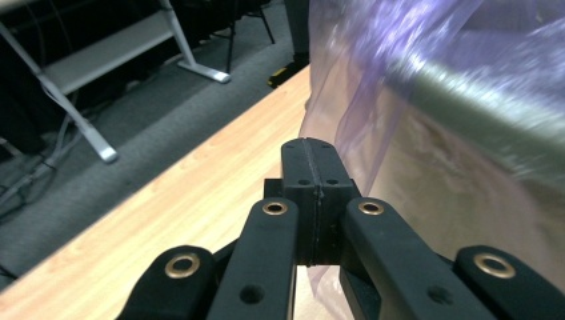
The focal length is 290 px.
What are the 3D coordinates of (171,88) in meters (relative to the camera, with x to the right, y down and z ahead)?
(-0.695, -0.447, 1.802)

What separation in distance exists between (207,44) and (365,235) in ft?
7.570

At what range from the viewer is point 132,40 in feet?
5.380

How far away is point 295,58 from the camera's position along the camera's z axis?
165.7 cm

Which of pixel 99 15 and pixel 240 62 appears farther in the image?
pixel 240 62

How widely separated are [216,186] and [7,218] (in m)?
1.497

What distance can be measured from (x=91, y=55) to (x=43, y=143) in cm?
55.0

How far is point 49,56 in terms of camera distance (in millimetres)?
1466

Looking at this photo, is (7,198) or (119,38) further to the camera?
(119,38)

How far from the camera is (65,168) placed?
1.438 metres

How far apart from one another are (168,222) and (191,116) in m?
1.358

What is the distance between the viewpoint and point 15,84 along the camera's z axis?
1.411m

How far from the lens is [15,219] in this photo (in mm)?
1256

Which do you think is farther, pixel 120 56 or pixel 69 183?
pixel 120 56

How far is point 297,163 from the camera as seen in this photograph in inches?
3.85

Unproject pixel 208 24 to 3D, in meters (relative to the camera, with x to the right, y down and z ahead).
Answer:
(-0.520, -0.954, 2.028)

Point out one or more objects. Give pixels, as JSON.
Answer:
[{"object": "bin", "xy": [480, 174]}, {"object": "purple bag", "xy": [372, 74]}]

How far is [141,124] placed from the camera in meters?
1.594
